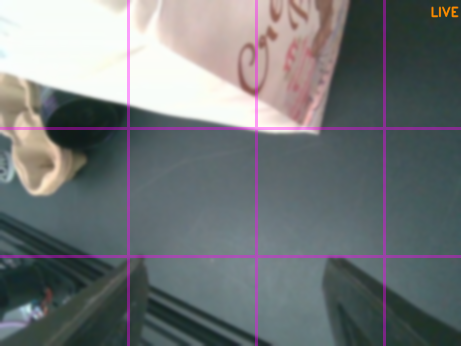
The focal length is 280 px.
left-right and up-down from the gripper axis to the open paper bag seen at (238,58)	right: 0.0 cm, up: 6.5 cm
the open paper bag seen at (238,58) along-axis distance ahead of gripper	3.3 cm
